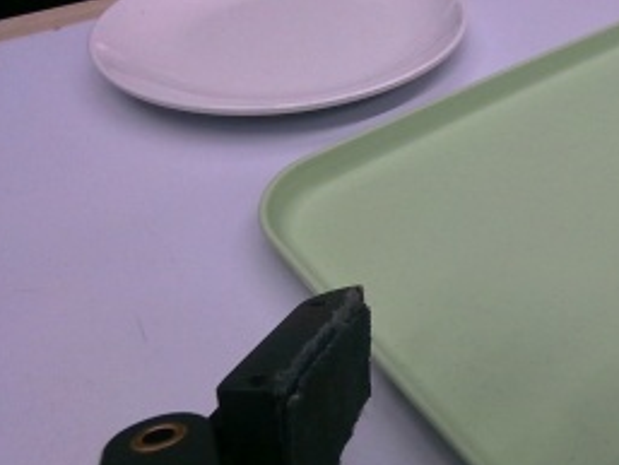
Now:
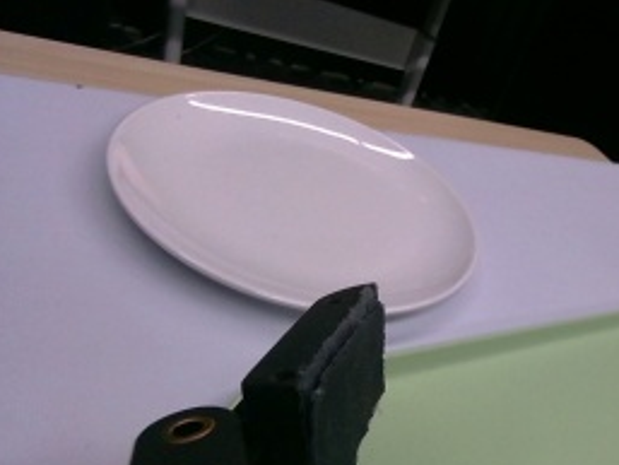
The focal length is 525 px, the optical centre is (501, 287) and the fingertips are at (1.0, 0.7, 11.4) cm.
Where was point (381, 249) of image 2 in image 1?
[370, 45]
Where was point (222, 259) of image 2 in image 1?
[227, 98]
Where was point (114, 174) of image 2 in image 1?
[101, 66]
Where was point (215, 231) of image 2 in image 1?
[214, 84]
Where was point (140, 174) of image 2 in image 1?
[129, 63]
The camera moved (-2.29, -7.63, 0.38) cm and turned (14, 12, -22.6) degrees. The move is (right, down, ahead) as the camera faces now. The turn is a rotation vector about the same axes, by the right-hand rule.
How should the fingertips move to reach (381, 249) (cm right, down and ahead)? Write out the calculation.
Match in image 1: (370, 45)
Lens distortion: small
Corrected for the turn = (370, 45) rotated by (-14, -12, 22.6) degrees = (344, 125)
Disparity in y = 125 − 249 = -124 px
Pixels from centre = 125 − 287 = -162 px
Depth = (focal length × move down − pixels from centre × move ahead) ÷ disparity = (525 × (-7.63) − (-162) × 0.38) ÷ (-124) = (-4005.75 − (-61.56)) ÷ (-124) = -3944.19 ÷ (-124) = 31.8 cm
Right of the camera = (x − centre x) × depth ÷ focal length = (381 − 501) × 31.8 ÷ 525 = -7.3 cm
Down from the camera = (y − centre y) × depth ÷ focal length = (249 − 287) × 31.8 ÷ 525 = -2.3 cm
Offset = (right, down, depth) − fingertips = (-7.3, -2.3, 31.8) − (1.0, 0.7, 11.4) = (-8.3, -3.0, 20.4) cm
Between the fingers? no
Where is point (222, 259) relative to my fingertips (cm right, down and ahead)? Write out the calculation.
Match in image 1: (227, 98)
Lens distortion: small
Corrected for the turn = (227, 98) rotated by (-14, -12, 22.6) degrees = (180, 103)
Disparity in y = 103 − 259 = -156 px
Pixels from centre = 103 − 287 = -184 px
Depth = (focal length × move down − pixels from centre × move ahead) ÷ disparity = (525 × (-7.63) − (-184) × 0.38) ÷ (-156) = (-4005.75 − (-69.92)) ÷ (-156) = -3935.83 ÷ (-156) = 25.2 cm
Right of the camera = (x − centre x) × depth ÷ focal length = (222 − 501) × 25.2 ÷ 525 = -13.4 cm
Down from the camera = (y − centre y) × depth ÷ focal length = (259 − 287) × 25.2 ÷ 525 = -1.3 cm
Offset = (right, down, depth) − fingertips = (-13.4, -1.3, 25.2) − (1.0, 0.7, 11.4) = (-14.4, -2.0, 13.8) cm
Between the fingers? no
